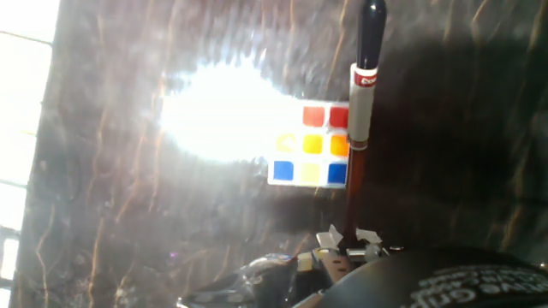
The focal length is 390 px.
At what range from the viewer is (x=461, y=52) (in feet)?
0.98

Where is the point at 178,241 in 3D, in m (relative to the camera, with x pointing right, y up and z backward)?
(-0.084, -0.070, -0.321)

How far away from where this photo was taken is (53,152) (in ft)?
1.02

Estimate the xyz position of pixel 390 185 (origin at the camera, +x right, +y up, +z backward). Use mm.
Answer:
(89, -23, -314)

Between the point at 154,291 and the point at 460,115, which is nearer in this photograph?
the point at 460,115

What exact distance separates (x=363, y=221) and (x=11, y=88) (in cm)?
30.1

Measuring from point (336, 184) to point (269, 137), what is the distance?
7.6 cm

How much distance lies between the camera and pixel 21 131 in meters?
0.31

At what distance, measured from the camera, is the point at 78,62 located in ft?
0.99

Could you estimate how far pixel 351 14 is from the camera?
0.30m

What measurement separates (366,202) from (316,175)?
0.08 m

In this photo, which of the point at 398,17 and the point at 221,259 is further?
the point at 221,259

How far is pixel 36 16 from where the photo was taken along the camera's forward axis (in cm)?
29.9

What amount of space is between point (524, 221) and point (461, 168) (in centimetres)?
7.0

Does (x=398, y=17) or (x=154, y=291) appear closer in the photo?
(x=398, y=17)

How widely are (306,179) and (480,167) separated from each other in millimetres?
153

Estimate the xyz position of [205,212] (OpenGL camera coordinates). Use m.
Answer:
(-0.060, -0.046, -0.318)

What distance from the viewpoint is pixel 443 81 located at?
30.3cm

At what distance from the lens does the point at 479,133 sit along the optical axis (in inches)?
12.13

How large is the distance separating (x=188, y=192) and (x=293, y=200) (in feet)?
0.28

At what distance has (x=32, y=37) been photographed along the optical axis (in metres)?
0.30
